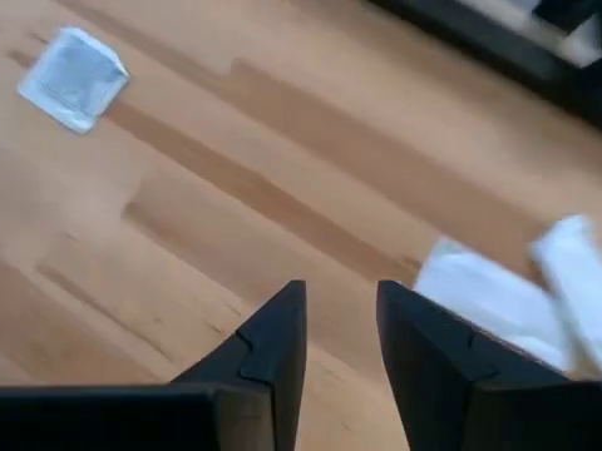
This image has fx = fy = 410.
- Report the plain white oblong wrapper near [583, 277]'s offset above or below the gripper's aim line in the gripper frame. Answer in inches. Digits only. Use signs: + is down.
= 1.9
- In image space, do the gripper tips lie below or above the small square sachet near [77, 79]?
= below
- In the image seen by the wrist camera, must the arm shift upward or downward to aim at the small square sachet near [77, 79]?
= up
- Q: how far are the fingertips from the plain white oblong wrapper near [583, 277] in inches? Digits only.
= 7.0
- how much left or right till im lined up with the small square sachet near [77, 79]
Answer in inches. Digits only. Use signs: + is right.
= -5.8
